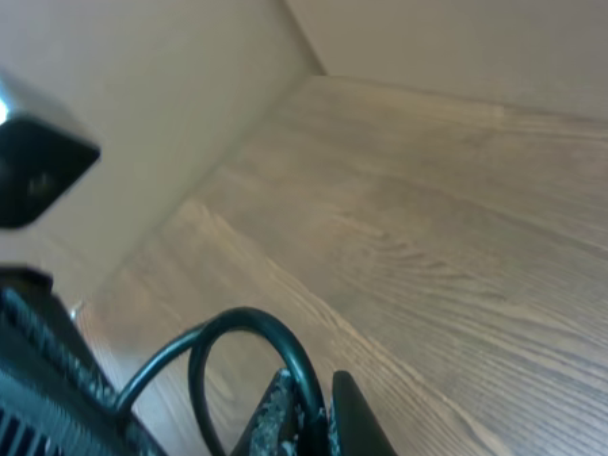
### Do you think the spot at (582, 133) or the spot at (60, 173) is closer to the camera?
the spot at (60, 173)

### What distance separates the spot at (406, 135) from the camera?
around 68.5 cm

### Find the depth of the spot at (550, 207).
around 48.1 cm

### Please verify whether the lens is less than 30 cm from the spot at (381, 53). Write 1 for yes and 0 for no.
0

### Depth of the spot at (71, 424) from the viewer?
around 12.2 cm

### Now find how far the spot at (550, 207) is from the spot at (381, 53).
around 40.9 cm

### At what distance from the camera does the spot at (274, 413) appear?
around 7.3 cm

